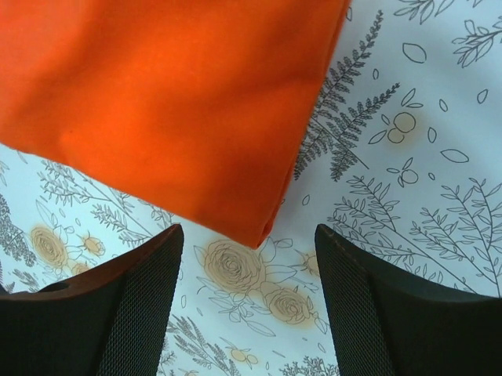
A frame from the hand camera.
### Would you say the claw sits to the left of the floral cloth near [396, 170]? Reply YES or NO.
YES

### Reply with right or left: which side of the floral cloth near [396, 170] is the orange cloth near [176, 101] on in the image?
Left

### In image coordinates, must the orange cloth near [176, 101] move up or down to reach the floral cloth near [396, 170]?
Down

### Is 1 inch of forward travel too little to carry the fingertips to the point where they line up with the floral cloth near [396, 170]? Reply YES or NO.
NO

